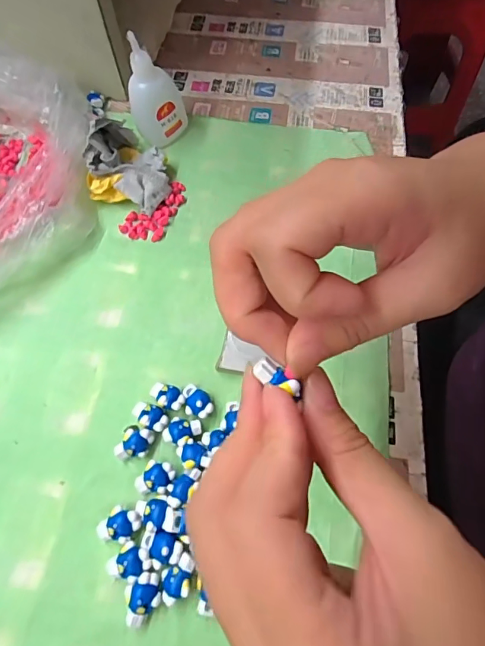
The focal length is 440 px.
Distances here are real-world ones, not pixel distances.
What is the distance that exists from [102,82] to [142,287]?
0.671 feet

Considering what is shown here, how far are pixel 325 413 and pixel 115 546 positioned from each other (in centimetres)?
16.1

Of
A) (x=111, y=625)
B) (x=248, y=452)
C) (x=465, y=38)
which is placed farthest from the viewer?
(x=465, y=38)

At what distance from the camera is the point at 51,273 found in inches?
12.48

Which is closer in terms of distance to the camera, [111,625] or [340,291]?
[340,291]

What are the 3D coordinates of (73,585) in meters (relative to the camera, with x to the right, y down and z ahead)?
(-0.086, 0.127, 0.255)

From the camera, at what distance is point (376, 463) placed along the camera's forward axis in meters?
0.147

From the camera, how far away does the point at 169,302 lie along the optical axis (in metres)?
0.308

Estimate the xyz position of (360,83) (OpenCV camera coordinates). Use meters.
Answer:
(0.112, -0.231, 0.376)

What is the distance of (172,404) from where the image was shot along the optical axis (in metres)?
0.275

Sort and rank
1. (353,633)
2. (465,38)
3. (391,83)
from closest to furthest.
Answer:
(353,633), (391,83), (465,38)

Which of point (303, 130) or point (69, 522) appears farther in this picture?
point (303, 130)

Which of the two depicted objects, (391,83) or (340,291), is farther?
(391,83)

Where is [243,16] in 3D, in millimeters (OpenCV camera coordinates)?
(0, -332, 411)

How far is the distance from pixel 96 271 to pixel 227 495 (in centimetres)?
22.9

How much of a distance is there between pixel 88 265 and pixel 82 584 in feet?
0.618

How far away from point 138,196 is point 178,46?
0.672 ft

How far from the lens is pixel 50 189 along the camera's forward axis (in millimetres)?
320

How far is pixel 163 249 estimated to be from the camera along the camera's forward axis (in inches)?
12.71

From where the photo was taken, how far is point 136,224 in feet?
1.073

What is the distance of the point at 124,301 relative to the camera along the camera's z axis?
1.012 feet

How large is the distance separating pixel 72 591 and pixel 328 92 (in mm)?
406

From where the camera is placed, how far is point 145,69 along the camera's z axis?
300 millimetres
